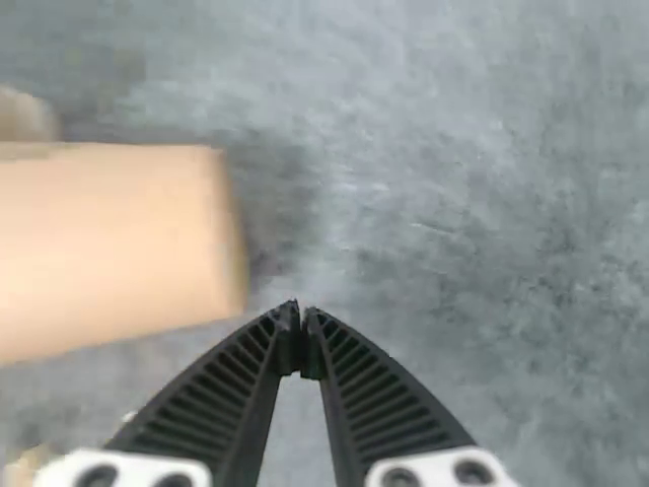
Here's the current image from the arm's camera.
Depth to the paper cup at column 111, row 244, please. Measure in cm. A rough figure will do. About 13 centimeters.
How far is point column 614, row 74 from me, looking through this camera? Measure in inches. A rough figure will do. About 7 inches.
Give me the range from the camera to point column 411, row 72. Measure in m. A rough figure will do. About 0.18 meters.
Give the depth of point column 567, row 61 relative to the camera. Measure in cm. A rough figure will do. About 18 centimeters.
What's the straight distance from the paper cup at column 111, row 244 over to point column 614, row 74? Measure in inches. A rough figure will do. About 7 inches.
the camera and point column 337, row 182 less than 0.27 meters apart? Yes.
